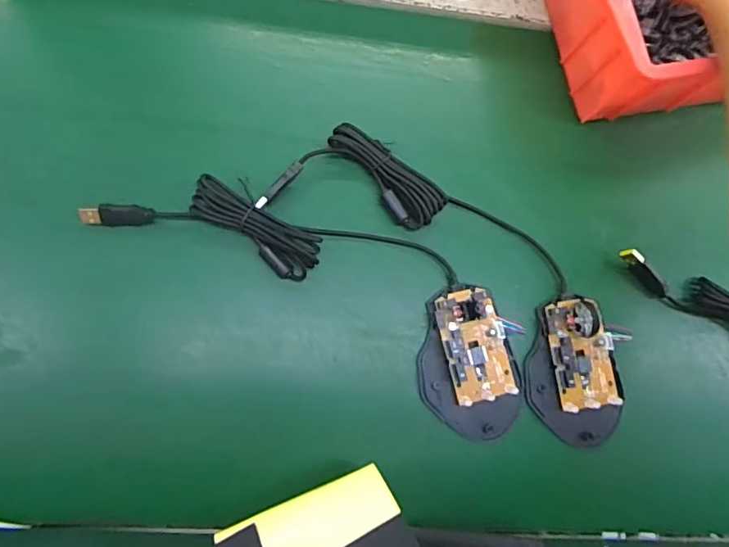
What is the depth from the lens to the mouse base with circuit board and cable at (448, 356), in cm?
35.4
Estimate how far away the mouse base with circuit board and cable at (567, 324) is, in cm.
36.7
